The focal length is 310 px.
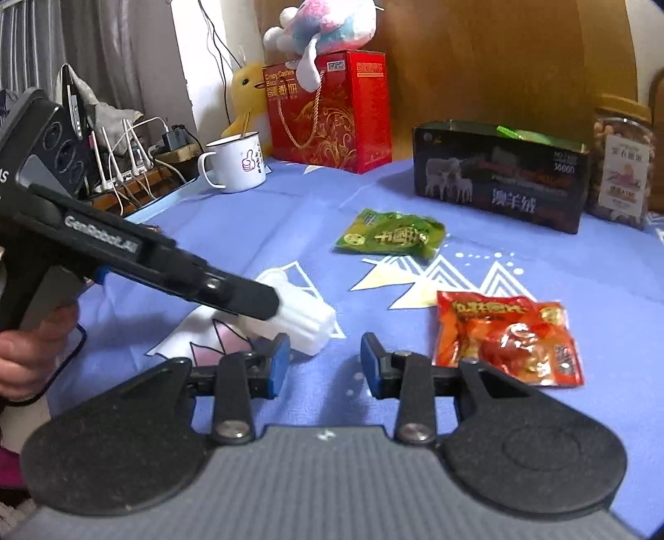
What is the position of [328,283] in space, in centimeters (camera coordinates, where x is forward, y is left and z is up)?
(22.8, -0.2, -1.1)

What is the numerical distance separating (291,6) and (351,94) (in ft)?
1.048

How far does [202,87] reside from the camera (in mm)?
639

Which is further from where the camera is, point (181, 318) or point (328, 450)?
point (181, 318)

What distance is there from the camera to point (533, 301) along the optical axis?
0.554 feet

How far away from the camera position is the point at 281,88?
1.521ft

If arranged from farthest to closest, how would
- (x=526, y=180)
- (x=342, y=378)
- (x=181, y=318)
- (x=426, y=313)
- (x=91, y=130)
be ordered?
(x=91, y=130)
(x=526, y=180)
(x=181, y=318)
(x=426, y=313)
(x=342, y=378)

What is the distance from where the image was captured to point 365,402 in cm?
14.2

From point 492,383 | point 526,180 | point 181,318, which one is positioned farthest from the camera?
point 526,180

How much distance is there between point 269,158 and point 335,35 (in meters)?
0.276

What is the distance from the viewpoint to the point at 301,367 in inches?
6.50

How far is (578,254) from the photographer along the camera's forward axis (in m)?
0.203

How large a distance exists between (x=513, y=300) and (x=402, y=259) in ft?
0.308

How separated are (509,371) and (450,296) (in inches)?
2.61

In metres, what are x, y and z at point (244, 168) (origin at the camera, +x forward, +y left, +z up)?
(0.444, 0.124, 0.152)

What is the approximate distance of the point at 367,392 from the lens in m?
0.146

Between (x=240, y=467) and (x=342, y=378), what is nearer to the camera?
(x=240, y=467)

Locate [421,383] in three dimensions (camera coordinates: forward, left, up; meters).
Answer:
(0.079, -0.026, -0.032)

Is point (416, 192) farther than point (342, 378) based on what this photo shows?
Yes

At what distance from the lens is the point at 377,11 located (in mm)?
387

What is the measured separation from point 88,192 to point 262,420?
0.754 meters

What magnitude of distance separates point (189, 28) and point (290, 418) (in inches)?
33.36

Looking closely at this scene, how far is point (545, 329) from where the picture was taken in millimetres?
142
